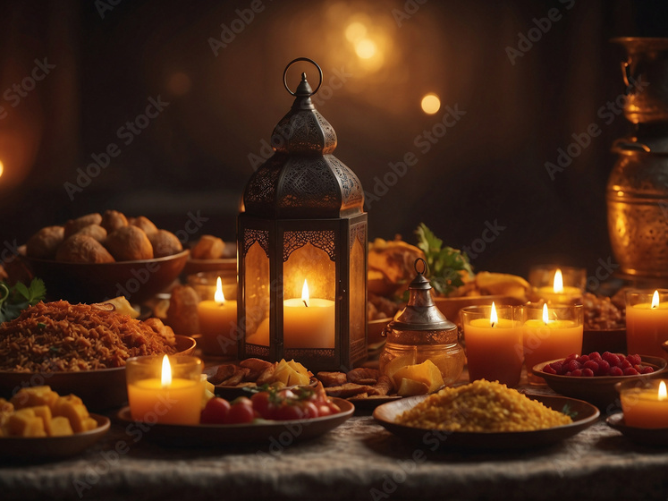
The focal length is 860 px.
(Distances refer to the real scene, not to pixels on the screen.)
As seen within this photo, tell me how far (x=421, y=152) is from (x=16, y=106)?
2266 millimetres

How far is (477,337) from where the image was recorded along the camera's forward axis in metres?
2.47

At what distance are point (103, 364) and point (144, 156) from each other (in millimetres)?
2781

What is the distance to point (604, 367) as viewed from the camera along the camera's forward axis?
2.26 metres

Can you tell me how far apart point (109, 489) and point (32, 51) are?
3.53 m

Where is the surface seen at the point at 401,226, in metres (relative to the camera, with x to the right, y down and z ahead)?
(0.39, -0.14, 4.93)

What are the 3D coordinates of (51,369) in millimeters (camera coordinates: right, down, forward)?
(-709, 300, 2177)

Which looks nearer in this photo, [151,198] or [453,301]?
[453,301]

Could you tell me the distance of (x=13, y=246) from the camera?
4814 mm

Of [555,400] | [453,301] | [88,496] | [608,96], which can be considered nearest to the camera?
[88,496]

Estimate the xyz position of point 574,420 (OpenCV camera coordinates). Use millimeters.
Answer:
(586, 415, 2086)

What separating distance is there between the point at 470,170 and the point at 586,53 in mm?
862

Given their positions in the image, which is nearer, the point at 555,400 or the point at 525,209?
the point at 555,400

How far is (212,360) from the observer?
9.43 ft

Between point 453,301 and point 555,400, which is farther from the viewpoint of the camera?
point 453,301

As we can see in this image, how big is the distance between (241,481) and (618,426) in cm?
87

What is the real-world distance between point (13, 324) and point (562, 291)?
1.86 m

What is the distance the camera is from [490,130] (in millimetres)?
4726

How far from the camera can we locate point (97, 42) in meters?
4.70

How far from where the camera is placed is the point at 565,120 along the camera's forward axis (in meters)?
4.59

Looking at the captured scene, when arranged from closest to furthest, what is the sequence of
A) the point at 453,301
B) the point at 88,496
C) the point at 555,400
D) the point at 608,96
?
the point at 88,496 < the point at 555,400 < the point at 453,301 < the point at 608,96

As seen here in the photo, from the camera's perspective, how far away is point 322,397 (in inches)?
81.9

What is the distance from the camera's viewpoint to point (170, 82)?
4773 mm
